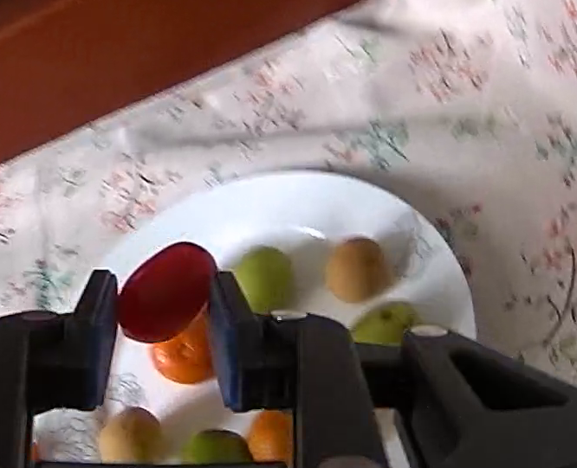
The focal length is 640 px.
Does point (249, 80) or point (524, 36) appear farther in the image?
point (249, 80)

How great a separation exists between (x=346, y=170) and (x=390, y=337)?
0.12 m

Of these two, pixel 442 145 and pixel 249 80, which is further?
pixel 249 80

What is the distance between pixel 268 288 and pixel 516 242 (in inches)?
4.64

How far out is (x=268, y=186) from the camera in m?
0.34

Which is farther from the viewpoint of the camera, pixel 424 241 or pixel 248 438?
pixel 424 241

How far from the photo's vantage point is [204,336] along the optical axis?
0.906ft

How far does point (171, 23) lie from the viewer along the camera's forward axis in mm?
384

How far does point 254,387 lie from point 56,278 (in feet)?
0.97

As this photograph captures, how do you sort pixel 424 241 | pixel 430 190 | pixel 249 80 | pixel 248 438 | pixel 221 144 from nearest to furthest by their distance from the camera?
pixel 248 438 → pixel 424 241 → pixel 430 190 → pixel 221 144 → pixel 249 80

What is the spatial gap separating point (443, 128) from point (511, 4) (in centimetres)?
8.3

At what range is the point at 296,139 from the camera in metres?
0.37

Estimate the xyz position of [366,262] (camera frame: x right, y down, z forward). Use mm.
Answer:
(34, 13, 280)

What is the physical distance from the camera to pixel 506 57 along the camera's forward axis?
351 millimetres

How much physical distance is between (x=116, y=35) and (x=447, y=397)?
14.07 inches

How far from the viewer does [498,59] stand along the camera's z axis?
35.4cm

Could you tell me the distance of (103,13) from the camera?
1.199ft

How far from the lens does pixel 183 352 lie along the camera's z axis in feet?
0.90

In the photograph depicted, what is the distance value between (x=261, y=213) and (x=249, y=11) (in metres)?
0.14

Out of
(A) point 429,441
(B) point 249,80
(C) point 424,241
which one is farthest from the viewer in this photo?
(B) point 249,80

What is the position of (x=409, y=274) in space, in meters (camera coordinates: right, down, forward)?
(0.054, 0.019, 0.286)

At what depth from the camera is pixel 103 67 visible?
39.5 centimetres

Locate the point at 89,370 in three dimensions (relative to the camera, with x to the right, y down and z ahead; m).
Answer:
(-0.030, 0.022, 0.096)
